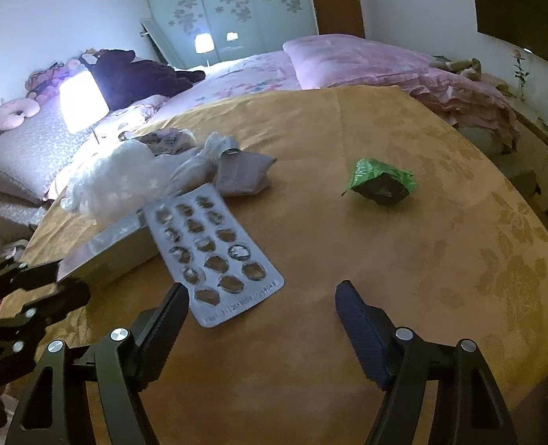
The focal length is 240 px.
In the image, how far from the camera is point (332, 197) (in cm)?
18.1

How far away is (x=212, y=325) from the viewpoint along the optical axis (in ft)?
0.396

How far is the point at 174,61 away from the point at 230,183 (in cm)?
360.9

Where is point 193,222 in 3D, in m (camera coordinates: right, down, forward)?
(-0.054, 0.000, 0.158)

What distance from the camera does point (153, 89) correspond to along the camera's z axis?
1.183 metres

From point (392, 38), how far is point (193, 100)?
3.152m

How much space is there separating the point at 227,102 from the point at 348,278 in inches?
14.52

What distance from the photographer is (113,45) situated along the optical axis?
5.165ft

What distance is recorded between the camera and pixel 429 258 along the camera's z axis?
0.431ft

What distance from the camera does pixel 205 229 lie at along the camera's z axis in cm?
15.6

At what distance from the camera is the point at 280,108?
32.4 cm

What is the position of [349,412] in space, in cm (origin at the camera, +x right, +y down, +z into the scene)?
(3.6, 8.7, 8.4)

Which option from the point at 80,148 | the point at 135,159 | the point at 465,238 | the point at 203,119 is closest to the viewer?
the point at 465,238

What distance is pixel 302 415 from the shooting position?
8.6 centimetres

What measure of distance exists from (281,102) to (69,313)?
371 mm

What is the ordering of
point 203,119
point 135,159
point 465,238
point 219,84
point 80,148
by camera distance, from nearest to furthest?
point 465,238 < point 135,159 < point 203,119 < point 80,148 < point 219,84

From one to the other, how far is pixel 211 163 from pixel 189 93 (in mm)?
1270

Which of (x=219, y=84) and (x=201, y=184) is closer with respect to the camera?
(x=201, y=184)

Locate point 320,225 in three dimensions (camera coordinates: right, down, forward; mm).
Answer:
(32, 2, 164)

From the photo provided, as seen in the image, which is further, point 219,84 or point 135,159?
point 219,84

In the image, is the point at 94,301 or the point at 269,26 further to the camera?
the point at 269,26

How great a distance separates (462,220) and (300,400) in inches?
6.47

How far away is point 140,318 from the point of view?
0.265 ft
